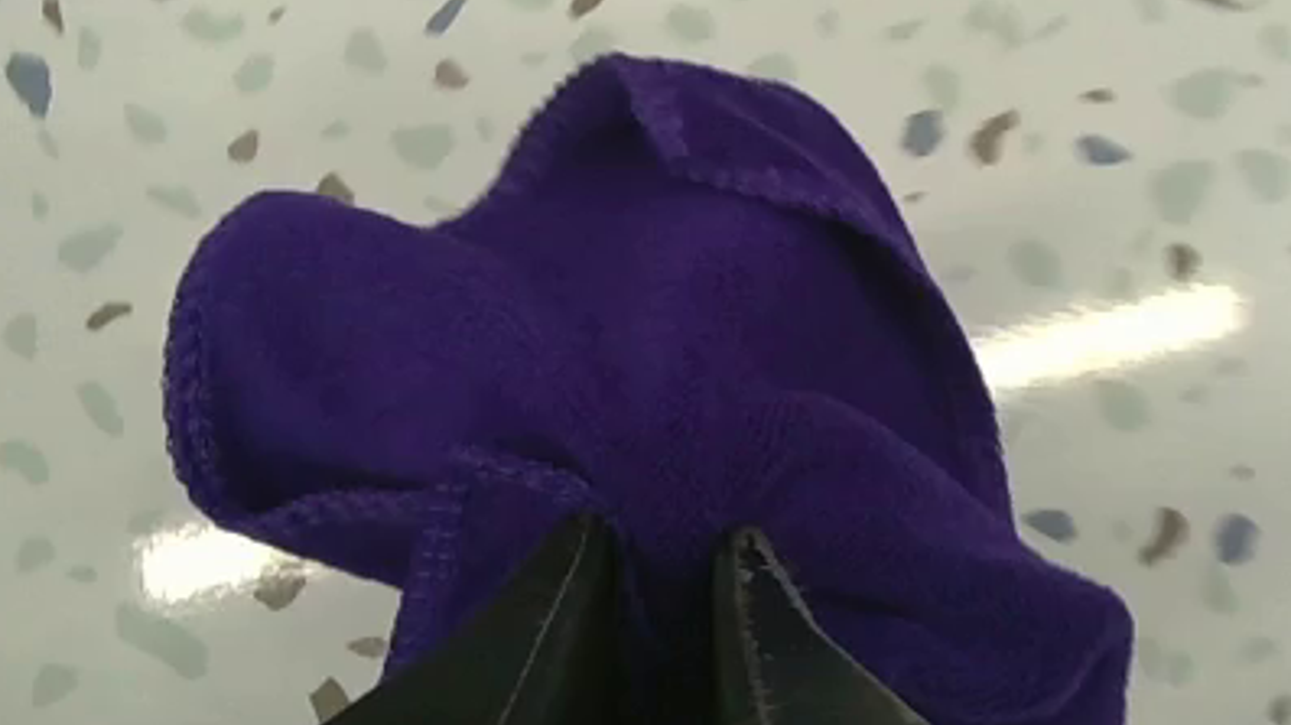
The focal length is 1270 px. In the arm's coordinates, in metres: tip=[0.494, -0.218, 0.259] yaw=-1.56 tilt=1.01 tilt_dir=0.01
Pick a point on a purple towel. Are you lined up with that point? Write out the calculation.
Purple towel: at (684, 326)
Going straight down, the gripper lands at: (679, 551)
Offset right in the picture ≈ 0.002 m
Offset up in the picture ≈ 0.028 m
Picture right, in the arm's axes = (cos(yaw), sin(yaw)) = (cos(-1.56), sin(-1.56)) = (0.011, -1.000)
Picture up, in the arm's axes = (-sin(yaw), cos(yaw)) = (1.000, 0.011)
Move = offset right × picture right + offset up × picture up = 0.002 × (0.011, -1.000) + 0.028 × (1.000, 0.011) = (0.028, -0.002) m
Goal = tip + move = (0.494, -0.218) + (0.028, -0.002) = (0.522, -0.220) m
Distance to move = √(0.028² + (-0.002)²) = 0.028 m
Lined up (within 0.02 m)? 0.028 ≥ 0.02, so no
